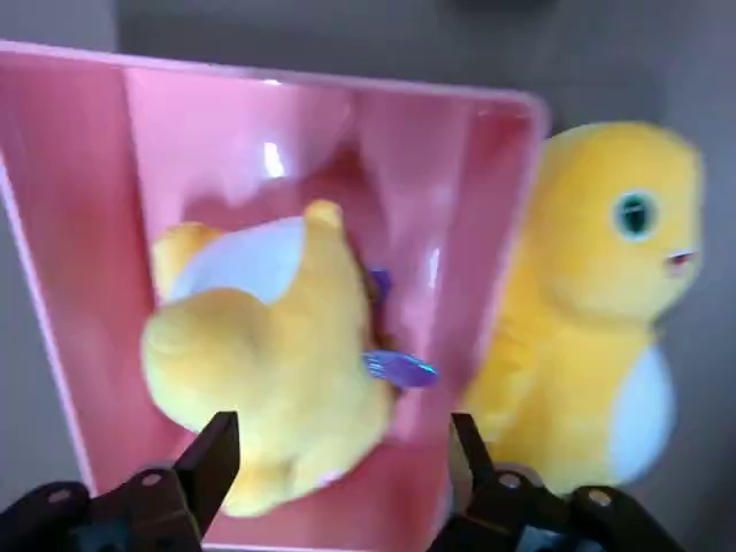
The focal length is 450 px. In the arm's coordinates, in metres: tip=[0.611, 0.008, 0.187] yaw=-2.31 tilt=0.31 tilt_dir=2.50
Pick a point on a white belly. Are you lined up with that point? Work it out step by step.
White belly: pixel (642, 420)
Spot straight below the gripper: (352, 287)
Error right in the image ≈ 0.160 m
Error up in the image ≈ -0.063 m
Image right, in the arm's axes = (cos(yaw), sin(yaw)) = (cos(-2.31), sin(-2.31)) = (-0.674, -0.739)
Image up, in the arm's axes = (-sin(yaw), cos(yaw)) = (0.739, -0.674)
Move = error right × image right + error up × image up = 0.160 × (-0.674, -0.739) + (-0.063) × (0.739, -0.674) = (-0.154, -0.076) m
New position = tip + move = (0.611, 0.008) + (-0.154, -0.076) = (0.457, -0.068) m
Length of the move = √((-0.154)² + (-0.076)²) = 0.172 m
Lined up (within 0.02 m)? 0.172 ≥ 0.02, so no
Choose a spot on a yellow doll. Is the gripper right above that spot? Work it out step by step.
Yellow doll: pixel (257, 332)
Spot straight below the gripper: (352, 287)
Error right in the image ≈ -0.045 m
Error up in the image ≈ -0.002 m
Image right, in the arm's axes = (cos(yaw), sin(yaw)) = (cos(-2.31), sin(-2.31)) = (-0.674, -0.739)
Image up, in the arm's axes = (-sin(yaw), cos(yaw)) = (0.739, -0.674)
Move = error right × image right + error up × image up = -0.045 × (-0.674, -0.739) + (-0.002) × (0.739, -0.674) = (0.029, 0.035) m
New position = tip + move = (0.611, 0.008) + (0.029, 0.035) = (0.640, 0.043) m
Length of the move = √(0.029² + 0.035²) = 0.045 m
Lined up (within 0.02 m)? 0.045 ≥ 0.02, so no
